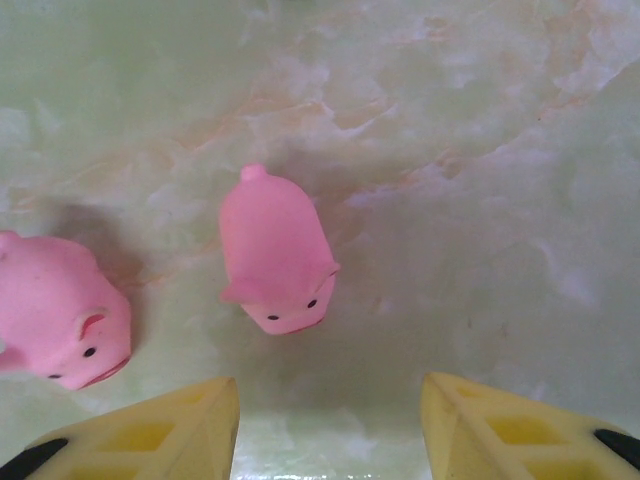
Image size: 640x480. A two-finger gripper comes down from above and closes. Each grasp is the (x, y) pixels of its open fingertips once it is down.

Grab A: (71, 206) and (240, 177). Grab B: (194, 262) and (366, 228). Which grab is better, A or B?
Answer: B

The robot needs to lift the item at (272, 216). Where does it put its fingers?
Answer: [[197, 265], [367, 238]]

